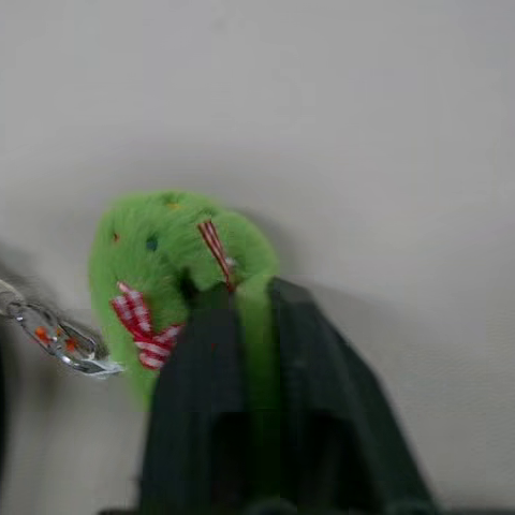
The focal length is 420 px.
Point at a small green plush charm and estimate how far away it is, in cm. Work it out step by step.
Pixel: (166, 246)
Edges: (102, 327), (230, 211)
Apparent size = sqrt((230 - 102)^2 + (327 - 211)^2) = 173 px
Real size: about 4.1 cm
Distance from the camera = focal length * real size / apparent size = 420 * 4.1 / 173 = 10.0 cm
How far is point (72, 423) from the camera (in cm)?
10.6
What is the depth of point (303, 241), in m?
0.114
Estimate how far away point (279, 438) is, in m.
0.069
